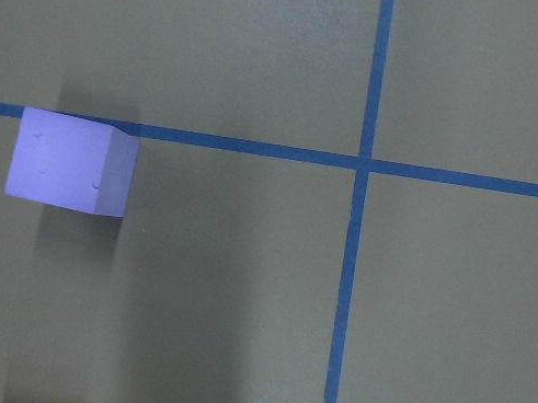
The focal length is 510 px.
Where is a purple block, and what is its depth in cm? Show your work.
Location: (72, 163)
Edge pixels: (15, 149), (131, 176)
Span in the image = √((131 − 15)² + (176 − 149)²) = 119 px
True span ≈ 8.0 cm
Depth = focal length × true span / span in the image = 510 × 8.0 / 119 = 34.3 cm
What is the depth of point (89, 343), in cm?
38.6
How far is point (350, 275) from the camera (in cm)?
38.8
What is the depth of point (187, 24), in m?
0.398
